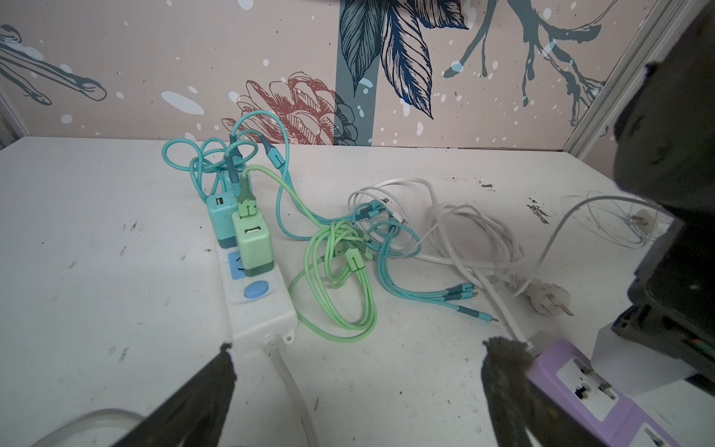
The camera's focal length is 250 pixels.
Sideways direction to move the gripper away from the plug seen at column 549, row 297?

left

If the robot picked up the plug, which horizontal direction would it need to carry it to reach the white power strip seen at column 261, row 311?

left

